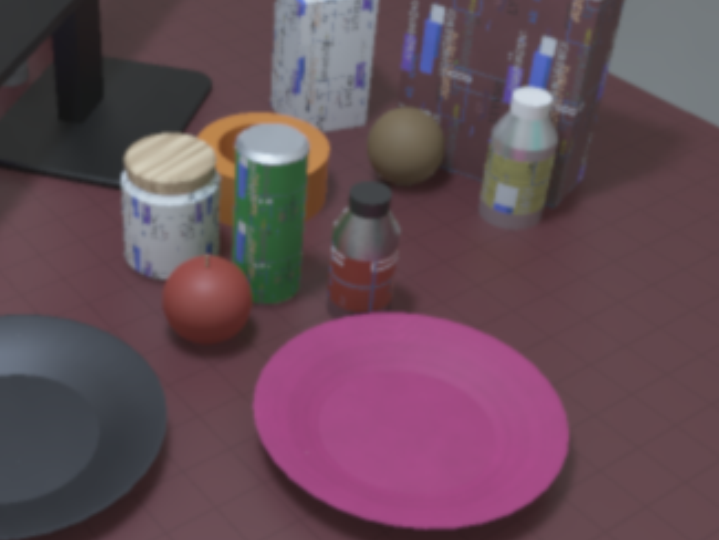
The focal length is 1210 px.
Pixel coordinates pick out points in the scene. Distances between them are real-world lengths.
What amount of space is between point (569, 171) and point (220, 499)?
46.3cm

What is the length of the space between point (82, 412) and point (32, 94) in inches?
17.71

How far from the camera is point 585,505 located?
79.8 centimetres

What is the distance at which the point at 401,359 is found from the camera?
0.886 meters

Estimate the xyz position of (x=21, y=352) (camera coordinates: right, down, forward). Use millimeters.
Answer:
(-243, 59, 849)

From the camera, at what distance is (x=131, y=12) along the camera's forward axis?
1.333m

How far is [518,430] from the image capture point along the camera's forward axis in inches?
32.83

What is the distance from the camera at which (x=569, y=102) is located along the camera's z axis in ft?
3.341

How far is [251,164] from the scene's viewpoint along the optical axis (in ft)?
2.819

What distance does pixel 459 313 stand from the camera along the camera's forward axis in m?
0.947

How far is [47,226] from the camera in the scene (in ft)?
3.262

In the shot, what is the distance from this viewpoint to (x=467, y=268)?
0.995 metres

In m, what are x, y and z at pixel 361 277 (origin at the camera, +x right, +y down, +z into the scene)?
(0.001, 0.006, 0.894)

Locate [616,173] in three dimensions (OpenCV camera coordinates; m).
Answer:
(0.225, -0.085, 1.129)
